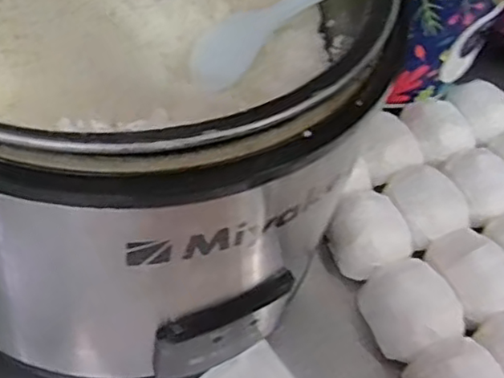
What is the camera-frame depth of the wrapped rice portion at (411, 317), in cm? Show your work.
Opposite edges: (389, 264), (429, 345)
Actual size across the view ≈ 8.2 cm
Size in pixels = √((429 - 389)² + (345 - 264)²) = 90 px
Focal length ≈ 600 px
Depth = focal length · actual size / size in pixels = 600 · 8.2 / 90 = 54.7 cm
